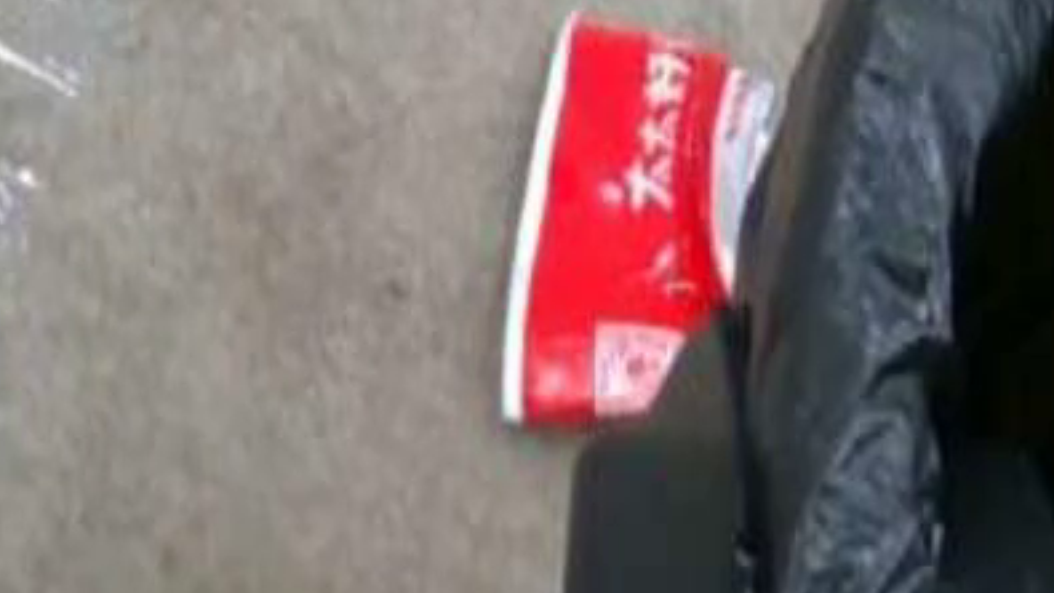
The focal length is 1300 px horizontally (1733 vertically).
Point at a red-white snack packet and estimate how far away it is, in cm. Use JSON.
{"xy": [655, 126], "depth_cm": 52.7}
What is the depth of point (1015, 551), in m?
0.107
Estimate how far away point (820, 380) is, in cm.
10.0
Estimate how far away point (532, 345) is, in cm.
46.8
